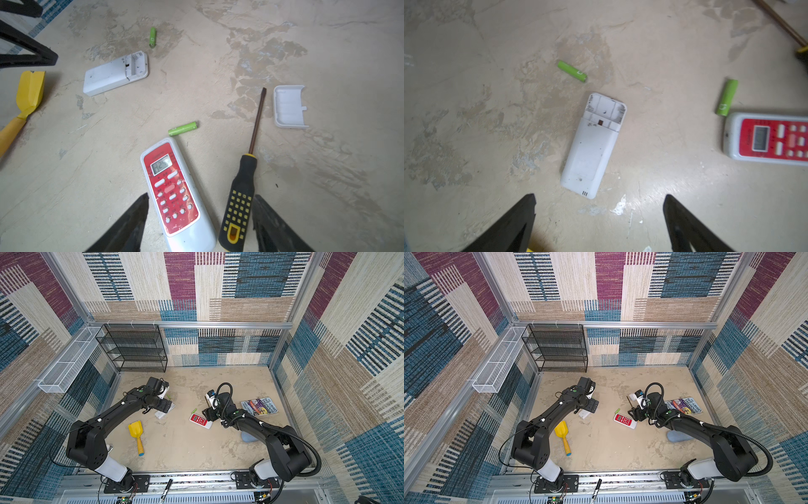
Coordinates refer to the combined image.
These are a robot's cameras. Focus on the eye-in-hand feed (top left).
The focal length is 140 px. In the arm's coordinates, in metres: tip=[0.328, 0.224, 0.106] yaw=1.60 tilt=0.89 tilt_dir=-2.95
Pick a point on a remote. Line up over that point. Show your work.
Remote: pixel (174, 189)
Going straight down, the gripper lands at: (213, 197)
Gap right in the picture ~ -0.045 m
Gap up in the picture ~ 0.009 m
Picture right, in the arm's axes = (cos(yaw), sin(yaw)) = (cos(1.60), sin(1.60)) = (-0.029, 1.000)
Picture up, in the arm's axes = (-sin(yaw), cos(yaw)) = (-1.000, -0.029)
Move = gap right * picture right + gap up * picture up = -0.045 * (-0.029, 1.000) + 0.009 * (-1.000, -0.029) = (-0.008, -0.045) m
Target = tip + move = (0.328, 0.224) + (-0.008, -0.045) = (0.320, 0.179) m
Distance to move = sqrt((-0.008)**2 + (-0.045)**2) = 0.046 m
Already lined up (within 0.02 m)? 0.046 >= 0.02, so no
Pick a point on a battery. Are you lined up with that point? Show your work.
Battery: pixel (183, 129)
Going straight down, the gripper lands at: (213, 197)
Gap right in the picture ~ -0.039 m
Gap up in the picture ~ 0.085 m
Picture right, in the arm's axes = (cos(yaw), sin(yaw)) = (cos(1.60), sin(1.60)) = (-0.029, 1.000)
Picture up, in the arm's axes = (-sin(yaw), cos(yaw)) = (-1.000, -0.029)
Move = gap right * picture right + gap up * picture up = -0.039 * (-0.029, 1.000) + 0.085 * (-1.000, -0.029) = (-0.084, -0.041) m
Target = tip + move = (0.328, 0.224) + (-0.084, -0.041) = (0.244, 0.183) m
Distance to move = sqrt((-0.084)**2 + (-0.041)**2) = 0.093 m
Lined up (within 0.02 m)? 0.093 >= 0.02, so no
